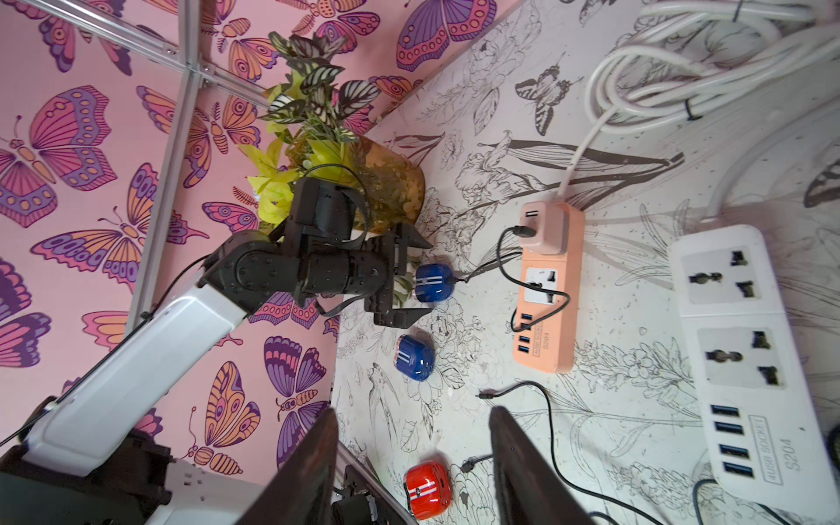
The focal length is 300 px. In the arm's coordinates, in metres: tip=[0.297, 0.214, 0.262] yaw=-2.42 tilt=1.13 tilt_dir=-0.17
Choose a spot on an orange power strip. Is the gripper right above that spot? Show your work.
Orange power strip: at (562, 338)
Going straight down, the gripper lands at: (665, 389)
Gap right in the picture ≈ -0.064 m
Gap up in the picture ≈ 0.039 m
Picture right, in the arm's axes = (cos(yaw), sin(yaw)) = (cos(-2.42), sin(-2.42)) = (-0.751, -0.661)
Picture up, in the arm's axes = (-sin(yaw), cos(yaw)) = (0.661, -0.751)
Move = gap right × picture right + gap up × picture up = -0.064 × (-0.751, -0.661) + 0.039 × (0.661, -0.751) = (0.074, 0.013) m
Goal = tip + move = (0.297, 0.214) + (0.074, 0.013) = (0.371, 0.227) m
Length of the move = √(0.074² + 0.013²) = 0.075 m
Lined up (within 0.02 m)? 0.075 ≥ 0.02, so no
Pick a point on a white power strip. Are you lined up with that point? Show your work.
White power strip: at (736, 346)
Going straight down, the gripper lands at: (665, 389)
Gap right in the picture ≈ 0.051 m
Gap up in the picture ≈ 0.029 m
Picture right, in the arm's axes = (cos(yaw), sin(yaw)) = (cos(-2.42), sin(-2.42)) = (-0.751, -0.661)
Picture up, in the arm's axes = (-sin(yaw), cos(yaw)) = (0.661, -0.751)
Move = gap right × picture right + gap up × picture up = 0.051 × (-0.751, -0.661) + 0.029 × (0.661, -0.751) = (-0.019, -0.055) m
Goal = tip + move = (0.297, 0.214) + (-0.019, -0.055) = (0.278, 0.159) m
Length of the move = √((-0.019)² + (-0.055)²) = 0.058 m
Lined up (within 0.02 m)? 0.058 ≥ 0.02, so no
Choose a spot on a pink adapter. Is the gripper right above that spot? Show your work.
Pink adapter: at (544, 226)
Going straight down, the gripper lands at: (665, 389)
Gap right in the picture ≈ -0.040 m
Gap up in the picture ≈ 0.126 m
Picture right, in the arm's axes = (cos(yaw), sin(yaw)) = (cos(-2.42), sin(-2.42)) = (-0.751, -0.661)
Picture up, in the arm's axes = (-sin(yaw), cos(yaw)) = (0.661, -0.751)
Move = gap right × picture right + gap up × picture up = -0.040 × (-0.751, -0.661) + 0.126 × (0.661, -0.751) = (0.113, -0.068) m
Goal = tip + move = (0.297, 0.214) + (0.113, -0.068) = (0.410, 0.146) m
Length of the move = √(0.113² + (-0.068)²) = 0.132 m
Lined up (within 0.02 m)? 0.132 ≥ 0.02, so no
